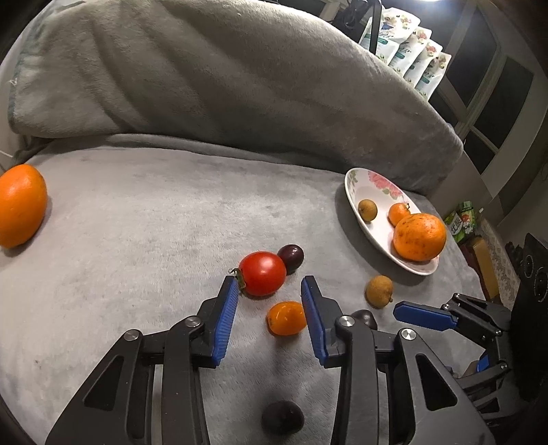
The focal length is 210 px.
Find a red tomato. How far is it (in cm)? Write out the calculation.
Location: (263, 269)
Edge pixels: (257, 251), (270, 294)
Size in pixels = √((270 − 257)² + (294 − 251)²) = 45 px
Real size ≈ 3.1 cm
Distance = focal length × real size ÷ size in pixels = 210 × 3.1 ÷ 45 = 14.5 cm
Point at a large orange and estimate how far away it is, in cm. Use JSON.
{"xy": [419, 235], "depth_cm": 19.1}
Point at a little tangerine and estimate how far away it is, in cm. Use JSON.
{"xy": [286, 319], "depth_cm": 12.6}
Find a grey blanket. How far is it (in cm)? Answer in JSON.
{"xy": [244, 74], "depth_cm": 16.9}
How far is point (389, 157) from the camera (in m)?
0.318
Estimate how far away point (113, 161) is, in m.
0.174
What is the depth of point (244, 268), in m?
0.137
